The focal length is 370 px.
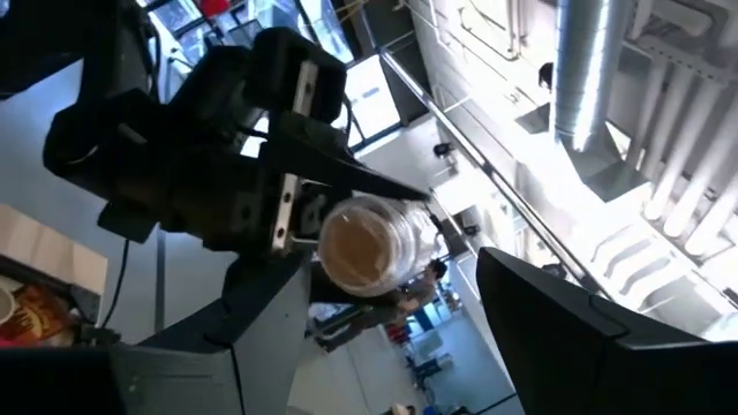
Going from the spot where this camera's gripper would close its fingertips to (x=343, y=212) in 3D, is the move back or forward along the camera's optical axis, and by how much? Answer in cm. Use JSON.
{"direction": "forward", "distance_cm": 3.3}

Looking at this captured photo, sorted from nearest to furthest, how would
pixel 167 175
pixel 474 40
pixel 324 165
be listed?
pixel 324 165 < pixel 167 175 < pixel 474 40

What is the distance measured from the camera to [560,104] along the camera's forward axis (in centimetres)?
271.9

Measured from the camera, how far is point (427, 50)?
16.486 feet

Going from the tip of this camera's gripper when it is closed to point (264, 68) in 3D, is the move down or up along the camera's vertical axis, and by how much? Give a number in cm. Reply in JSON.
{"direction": "up", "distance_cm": 8.6}

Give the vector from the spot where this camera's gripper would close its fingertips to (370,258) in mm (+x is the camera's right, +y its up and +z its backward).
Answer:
(-9, -1, -27)

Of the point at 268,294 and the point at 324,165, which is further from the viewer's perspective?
the point at 324,165

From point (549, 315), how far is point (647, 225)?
3.414m

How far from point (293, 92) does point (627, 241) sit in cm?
345.8

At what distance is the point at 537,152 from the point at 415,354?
282.0 centimetres

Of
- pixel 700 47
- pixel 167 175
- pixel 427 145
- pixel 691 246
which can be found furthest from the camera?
pixel 427 145

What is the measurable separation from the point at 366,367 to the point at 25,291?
4710 millimetres

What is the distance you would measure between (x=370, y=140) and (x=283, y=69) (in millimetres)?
5085

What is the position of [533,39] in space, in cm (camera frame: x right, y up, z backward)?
(148.8, 148.4, -334.3)

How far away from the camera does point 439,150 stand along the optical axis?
5144 mm

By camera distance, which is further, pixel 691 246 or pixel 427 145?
pixel 427 145

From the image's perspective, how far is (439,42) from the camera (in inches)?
181.10

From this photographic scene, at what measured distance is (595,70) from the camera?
2.368 meters

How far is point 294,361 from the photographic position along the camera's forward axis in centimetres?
8.9

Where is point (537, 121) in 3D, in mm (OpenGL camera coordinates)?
(1533, 754, -3362)

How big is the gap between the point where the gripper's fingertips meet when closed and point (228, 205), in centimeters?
12.0

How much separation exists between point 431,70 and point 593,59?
2990 mm

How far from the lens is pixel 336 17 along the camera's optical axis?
15.424 ft

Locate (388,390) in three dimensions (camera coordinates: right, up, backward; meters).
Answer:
(0.259, -2.263, -4.599)

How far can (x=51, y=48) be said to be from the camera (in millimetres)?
379

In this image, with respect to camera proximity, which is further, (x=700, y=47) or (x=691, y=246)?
(x=691, y=246)

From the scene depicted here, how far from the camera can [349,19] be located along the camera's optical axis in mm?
4808
